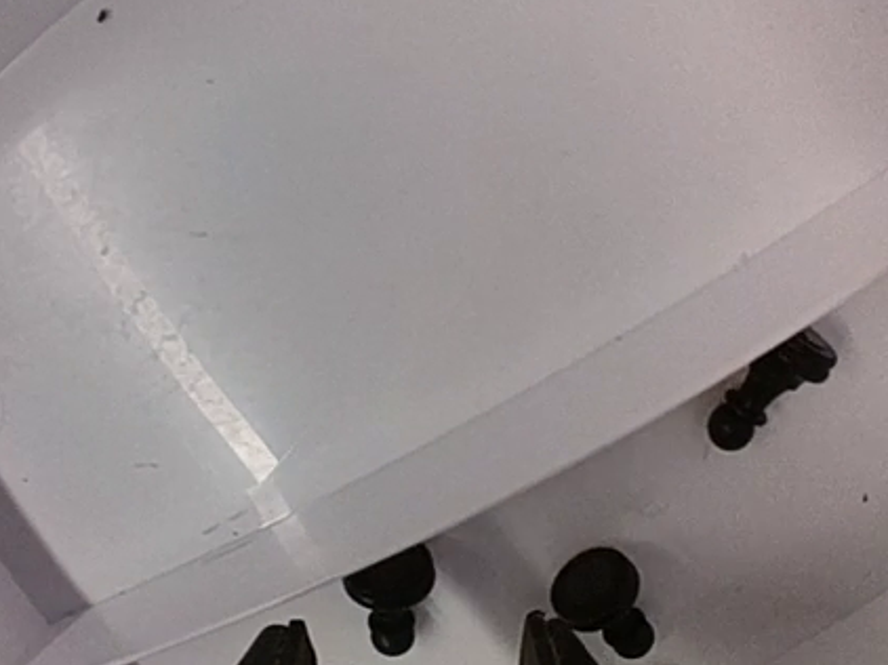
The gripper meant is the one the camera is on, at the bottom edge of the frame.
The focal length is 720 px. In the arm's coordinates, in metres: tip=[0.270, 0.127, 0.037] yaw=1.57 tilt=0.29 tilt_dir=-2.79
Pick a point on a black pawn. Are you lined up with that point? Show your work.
Black pawn: at (392, 586)
Spot straight below the gripper: (424, 571)
Offset right in the picture ≈ -0.006 m
Offset up in the picture ≈ -0.002 m
Picture right, in the arm's axes = (cos(yaw), sin(yaw)) = (cos(1.57), sin(1.57)) = (0.001, 1.000)
Picture up, in the arm's axes = (-sin(yaw), cos(yaw)) = (-1.000, 0.001)
Move = offset right * picture right + offset up * picture up = -0.006 * (0.001, 1.000) + (-0.002) * (-1.000, 0.001) = (0.002, -0.006) m
New position = tip + move = (0.270, 0.127) + (0.002, -0.006) = (0.272, 0.121) m
Distance to move = sqrt(0.002^2 + (-0.006)^2) = 0.006 m
Lined up (within 0.02 m)? 0.006 < 0.02, so yes
